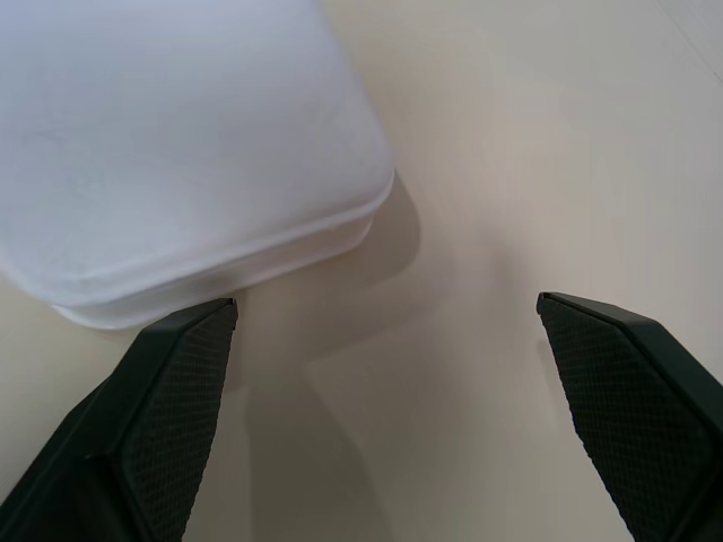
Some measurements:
Compute the depth of point 369,419 in camera coordinates. Give it in centimeters. No need to be exact. Leave out the unit.
Answer: 11
i need the depth for point 186,175
Give it in centimeters. No need to be exact. Leave out the unit.
Answer: 8
Along the viewing direction, how far away is point 364,453, in centimeters? No need to be exact. Leave out the unit.
Answer: 10
Please tell me the depth of point 633,519 as seen from the camera. Give it in centimeters. No need to be exact. Leave out the unit.
Answer: 7
please estimate depth for point 181,322
Give it in centimeters. No need to be exact. Leave out the unit.
Answer: 7
